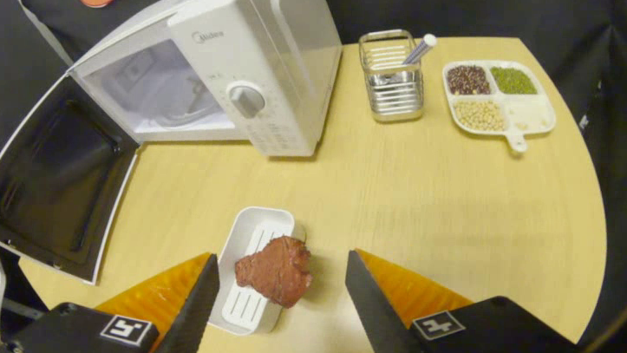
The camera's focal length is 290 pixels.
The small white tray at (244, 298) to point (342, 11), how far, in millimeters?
632 mm
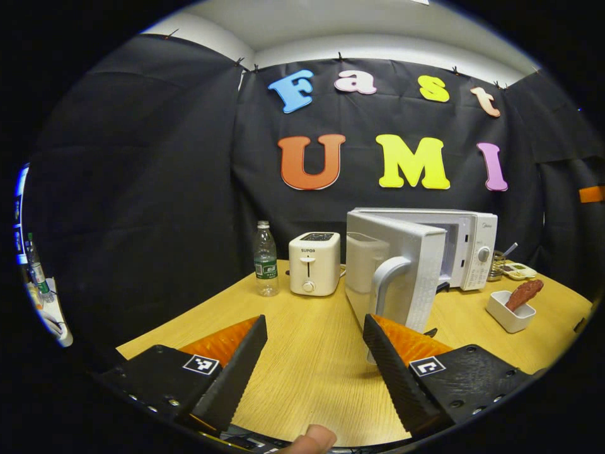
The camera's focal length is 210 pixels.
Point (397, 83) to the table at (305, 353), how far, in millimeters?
1293 mm
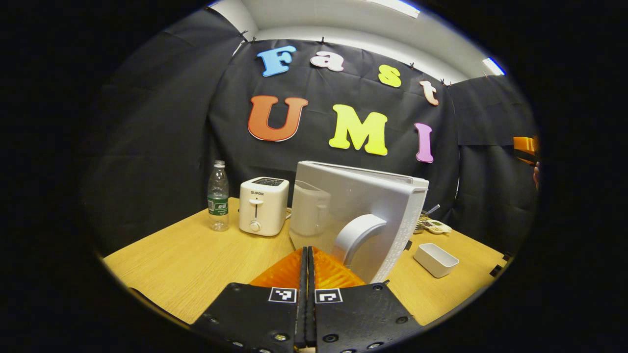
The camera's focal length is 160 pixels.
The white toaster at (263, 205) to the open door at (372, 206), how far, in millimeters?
307 mm
